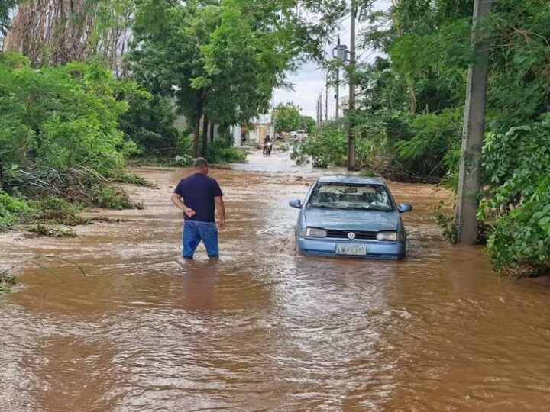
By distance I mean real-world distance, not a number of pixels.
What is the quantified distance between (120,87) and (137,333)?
1715cm

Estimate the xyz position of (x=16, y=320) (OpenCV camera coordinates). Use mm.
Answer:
(-2582, 1140, 6293)

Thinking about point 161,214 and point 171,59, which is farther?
point 171,59

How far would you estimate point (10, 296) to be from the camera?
7.21m

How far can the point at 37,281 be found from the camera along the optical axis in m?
8.02

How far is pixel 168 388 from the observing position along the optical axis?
4.59 m

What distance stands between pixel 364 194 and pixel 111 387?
22.3 ft

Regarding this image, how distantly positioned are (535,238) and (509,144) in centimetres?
232

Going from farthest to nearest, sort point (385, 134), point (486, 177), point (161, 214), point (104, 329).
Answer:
point (385, 134)
point (161, 214)
point (486, 177)
point (104, 329)

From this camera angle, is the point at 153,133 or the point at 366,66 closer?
the point at 366,66

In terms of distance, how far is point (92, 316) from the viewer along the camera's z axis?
6.49m

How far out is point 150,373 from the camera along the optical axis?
16.0ft

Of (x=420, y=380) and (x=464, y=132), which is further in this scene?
(x=464, y=132)

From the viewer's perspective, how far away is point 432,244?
1159cm

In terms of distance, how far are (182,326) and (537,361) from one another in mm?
3265

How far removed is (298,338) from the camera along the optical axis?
5.88 meters

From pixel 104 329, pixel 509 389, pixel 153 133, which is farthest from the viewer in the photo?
pixel 153 133

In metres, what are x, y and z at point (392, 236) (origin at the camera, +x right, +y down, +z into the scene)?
(1.75, 0.45, 9.43)

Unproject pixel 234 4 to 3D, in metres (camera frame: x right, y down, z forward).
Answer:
(-0.85, -4.27, 13.33)

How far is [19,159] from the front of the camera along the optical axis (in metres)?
15.7

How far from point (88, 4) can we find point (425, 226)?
27.4ft

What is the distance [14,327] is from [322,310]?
10.3 feet

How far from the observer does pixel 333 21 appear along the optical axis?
14.0 meters
